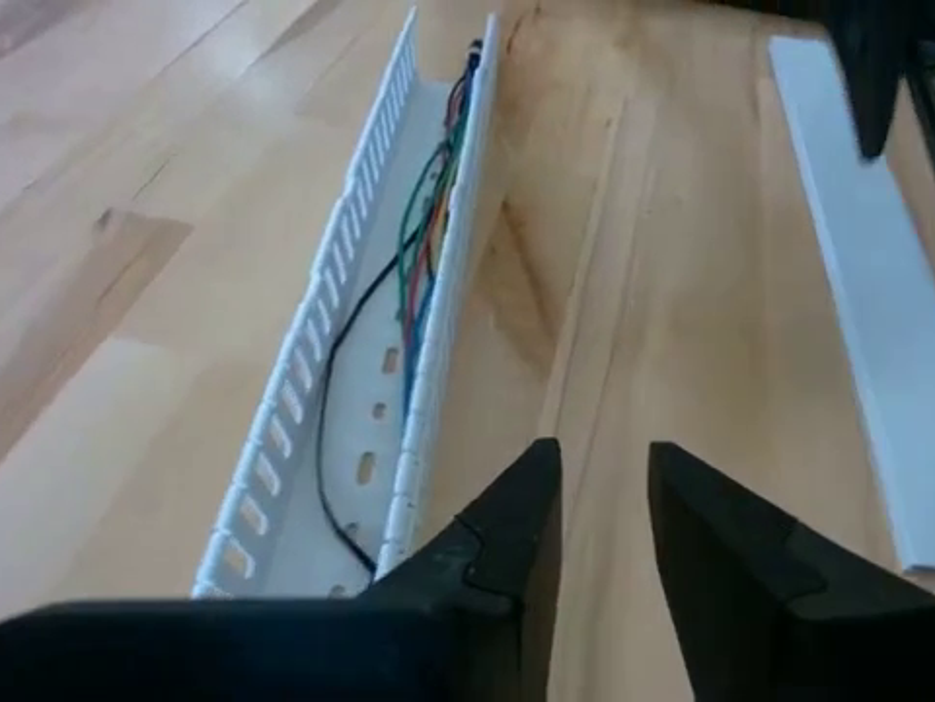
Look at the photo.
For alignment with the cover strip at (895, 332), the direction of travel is right.
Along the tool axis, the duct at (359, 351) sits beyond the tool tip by 16 cm.
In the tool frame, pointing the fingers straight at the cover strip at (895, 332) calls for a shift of 16 cm right and 4 cm down.
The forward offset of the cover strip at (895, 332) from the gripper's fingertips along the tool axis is 19 cm.
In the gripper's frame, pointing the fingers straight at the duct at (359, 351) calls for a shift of 9 cm left and 3 cm down.
